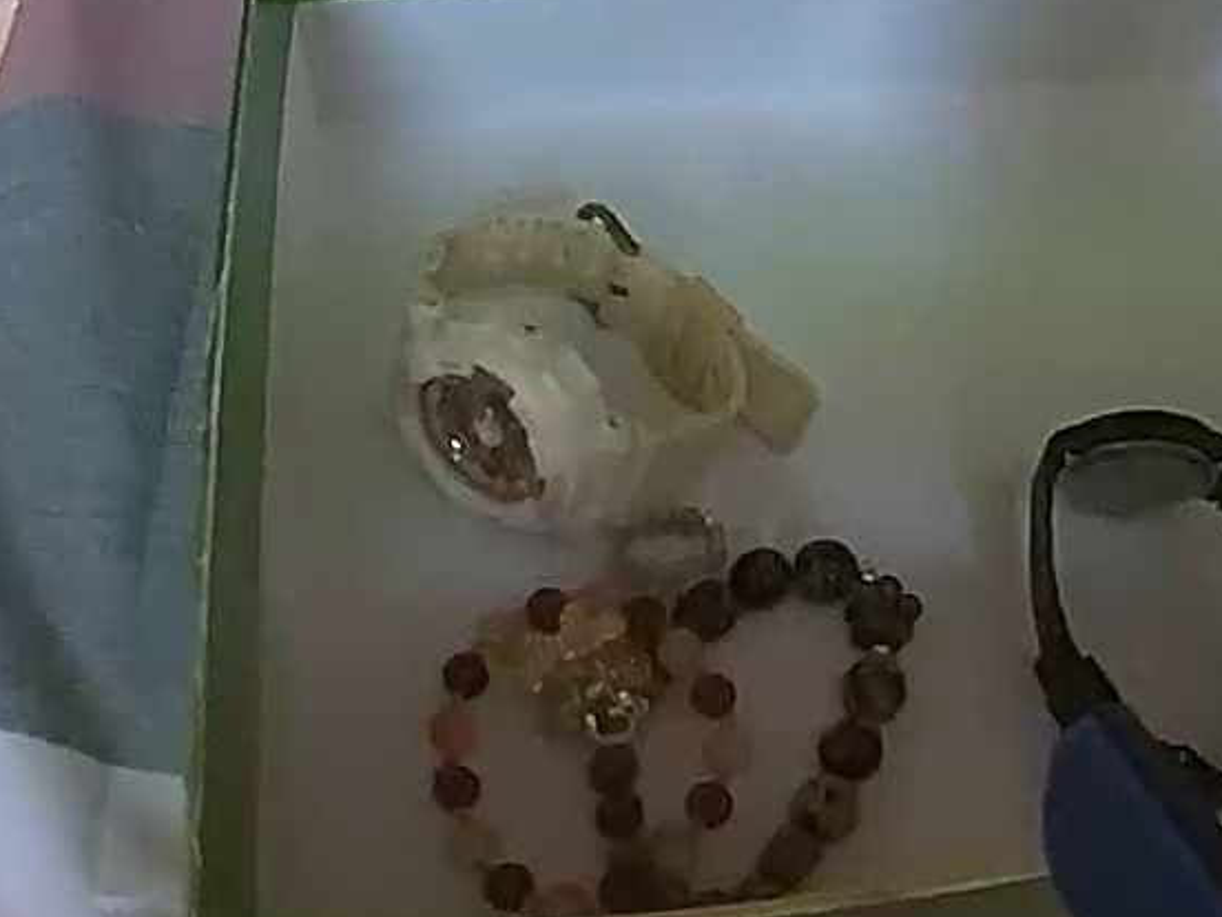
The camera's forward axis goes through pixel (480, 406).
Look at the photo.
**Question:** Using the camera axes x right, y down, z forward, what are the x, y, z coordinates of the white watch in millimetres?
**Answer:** (4, 20, 239)

